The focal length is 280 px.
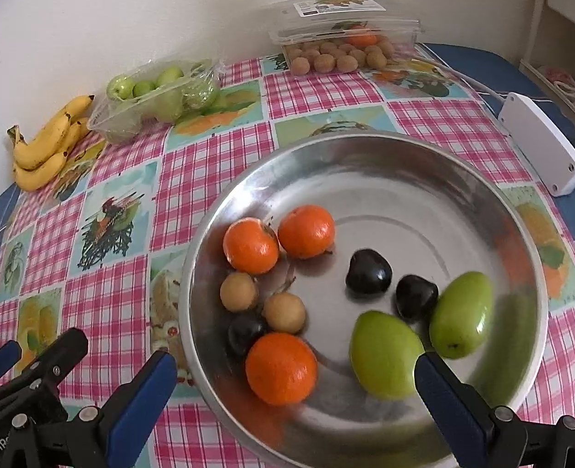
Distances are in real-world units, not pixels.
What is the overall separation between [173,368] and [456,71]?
0.423 meters

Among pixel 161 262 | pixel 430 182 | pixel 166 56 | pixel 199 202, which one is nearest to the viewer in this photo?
pixel 430 182

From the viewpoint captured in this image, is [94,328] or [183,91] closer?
[94,328]

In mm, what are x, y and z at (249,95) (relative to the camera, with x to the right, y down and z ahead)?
(-48, -176, 324)

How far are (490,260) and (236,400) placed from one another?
19.2 cm

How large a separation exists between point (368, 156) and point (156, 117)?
260 mm

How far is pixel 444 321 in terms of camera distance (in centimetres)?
13.0

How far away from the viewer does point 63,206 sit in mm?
299

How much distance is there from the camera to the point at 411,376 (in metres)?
0.115

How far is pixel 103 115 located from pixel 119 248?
8.39 inches

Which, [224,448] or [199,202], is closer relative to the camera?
[224,448]

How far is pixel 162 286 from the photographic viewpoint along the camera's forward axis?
0.206 meters

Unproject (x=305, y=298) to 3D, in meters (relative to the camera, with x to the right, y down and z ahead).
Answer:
(0.012, 0.042, 0.182)

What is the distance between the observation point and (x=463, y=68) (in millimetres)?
311

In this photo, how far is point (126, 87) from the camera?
325 millimetres

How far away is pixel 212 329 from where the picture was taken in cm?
16.3

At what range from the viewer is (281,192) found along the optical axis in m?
0.215
